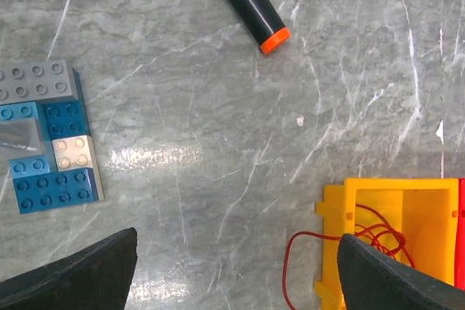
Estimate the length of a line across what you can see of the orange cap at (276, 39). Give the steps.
Physical span: about 3.3 cm
Endpoints: (262, 52), (288, 30)
Span in the image = sqrt((288 - 262)^2 + (52 - 30)^2) = 34 px
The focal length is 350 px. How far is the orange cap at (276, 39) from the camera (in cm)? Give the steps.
Depth = focal length * physical span / span in the image = 350 * 3.3 / 34 = 34.0 cm
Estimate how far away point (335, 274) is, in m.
0.362
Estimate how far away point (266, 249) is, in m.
0.389
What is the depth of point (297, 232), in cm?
39.3
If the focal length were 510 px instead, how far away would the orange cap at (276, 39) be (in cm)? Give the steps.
Depth = focal length * physical span / span in the image = 510 * 3.3 / 34 = 49.5 cm
